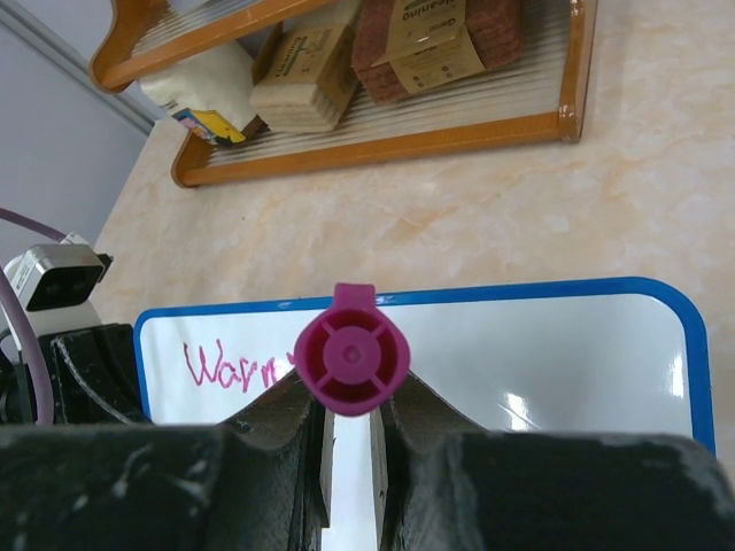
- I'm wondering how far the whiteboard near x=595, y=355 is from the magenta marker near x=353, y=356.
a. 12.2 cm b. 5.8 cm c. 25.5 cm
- a
